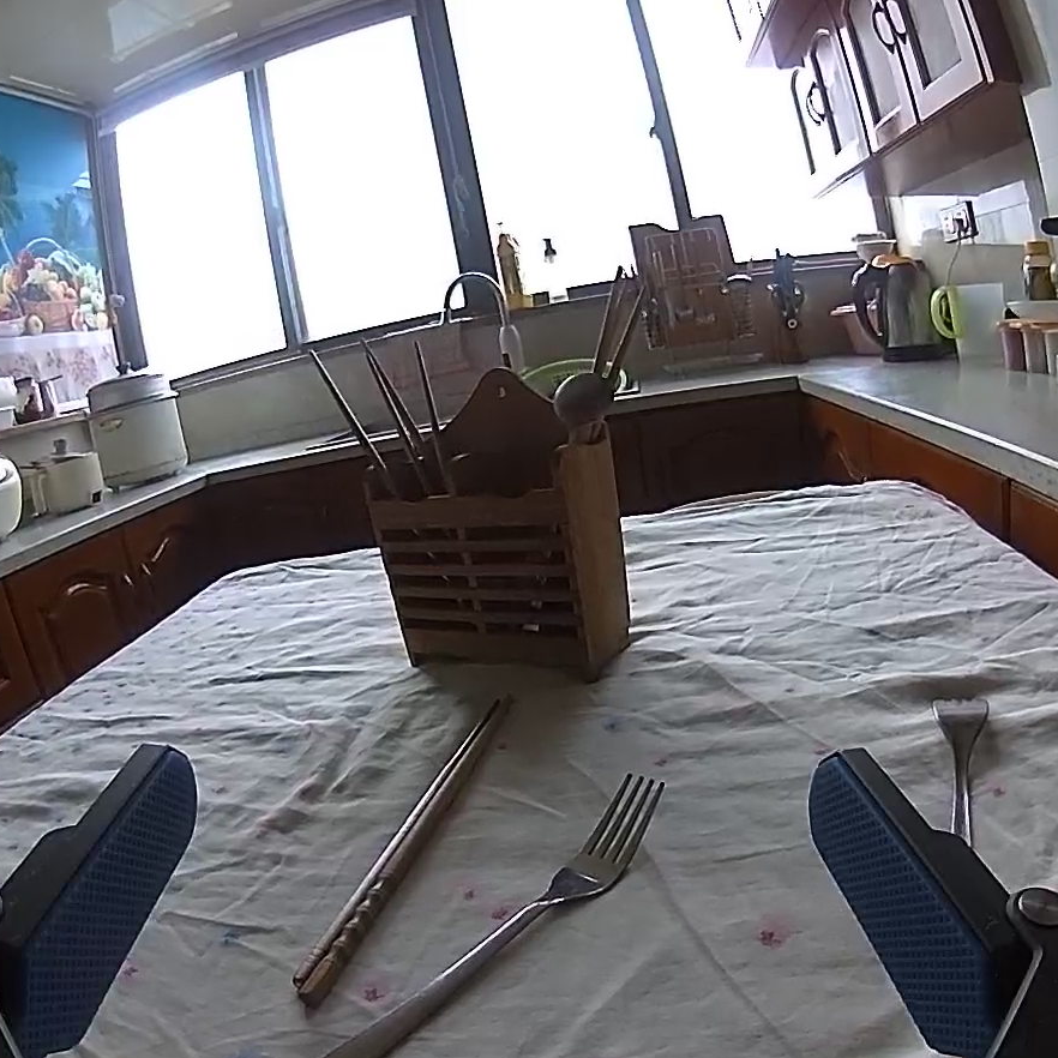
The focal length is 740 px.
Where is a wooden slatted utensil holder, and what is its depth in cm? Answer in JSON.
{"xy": [505, 564], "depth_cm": 43.8}
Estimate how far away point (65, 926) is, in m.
0.065
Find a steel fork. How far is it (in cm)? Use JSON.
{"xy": [612, 846], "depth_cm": 27.6}
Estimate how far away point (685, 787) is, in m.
0.304
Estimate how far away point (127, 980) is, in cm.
22.3
